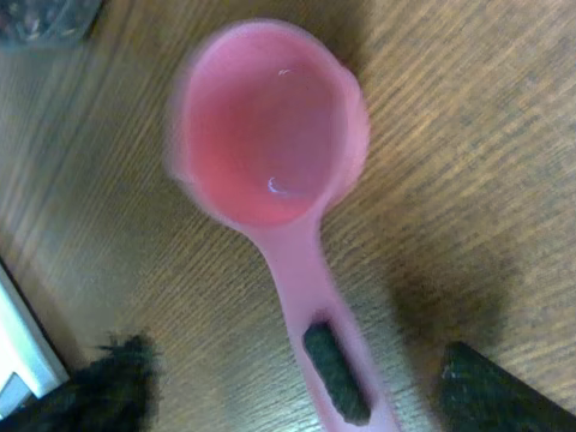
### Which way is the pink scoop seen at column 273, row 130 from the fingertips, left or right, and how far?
left 0.8 cm

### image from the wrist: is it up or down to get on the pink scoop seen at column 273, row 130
up

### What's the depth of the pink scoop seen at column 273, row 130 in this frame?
about 10.3 cm

